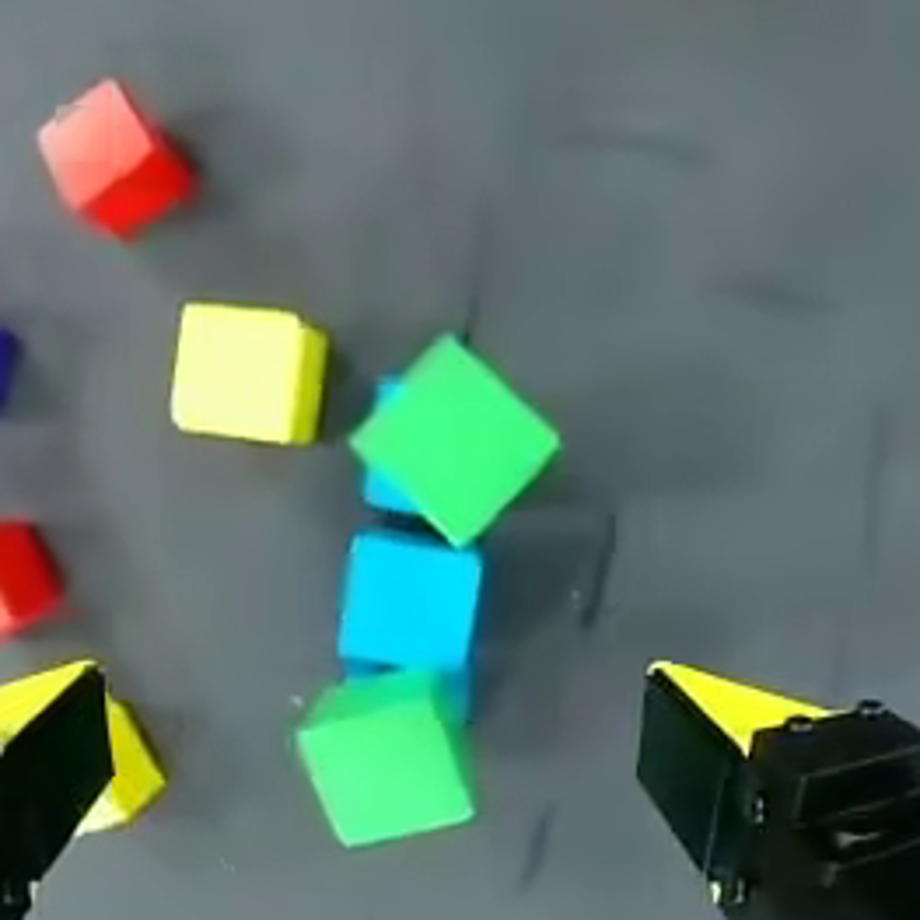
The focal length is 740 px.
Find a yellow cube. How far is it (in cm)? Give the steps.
Pixel: (250, 362)
Endpoints: (240, 439), (256, 311)
Size in pixels = sqrt((256 - 240)**2 + (439 - 311)**2) = 129 px
Actual size ~ 3.2 cm
Distance = focal length * actual size / size in pixels = 740 * 3.2 / 129 = 18.4 cm
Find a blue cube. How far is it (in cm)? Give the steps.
Pixel: (414, 589)
Endpoints: (343, 594), (476, 609)
Size in pixels = sqrt((476 - 343)**2 + (609 - 594)**2) = 134 px
Actual size ~ 3.2 cm
Distance = focal length * actual size / size in pixels = 740 * 3.2 / 134 = 17.7 cm
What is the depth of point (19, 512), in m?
0.215
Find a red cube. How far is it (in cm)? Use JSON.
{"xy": [117, 169], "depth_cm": 18.5}
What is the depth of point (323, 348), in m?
0.202
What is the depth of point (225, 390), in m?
0.179
